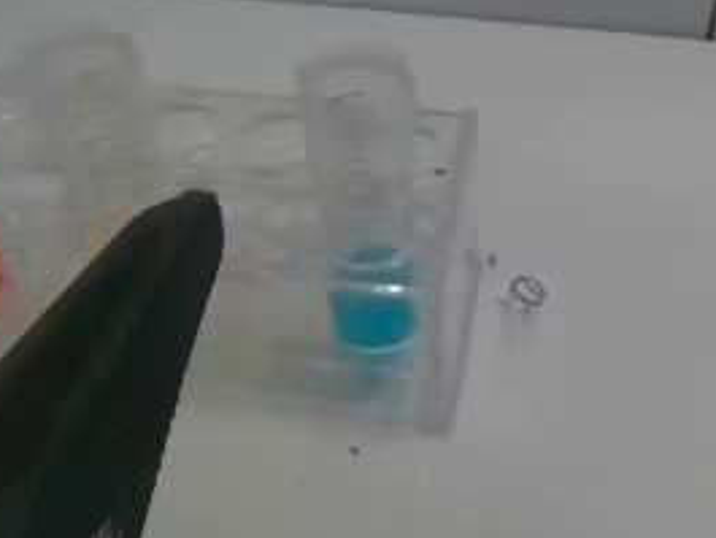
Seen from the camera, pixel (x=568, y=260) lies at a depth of 0.342m.
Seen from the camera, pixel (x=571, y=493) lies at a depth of 0.273m.
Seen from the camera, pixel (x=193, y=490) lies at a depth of 0.288m.
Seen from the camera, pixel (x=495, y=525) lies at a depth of 0.268m.
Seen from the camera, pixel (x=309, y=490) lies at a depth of 0.283m.
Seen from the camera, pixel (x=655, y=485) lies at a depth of 0.272m.
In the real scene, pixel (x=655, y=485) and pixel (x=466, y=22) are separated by 0.281m, point to point.
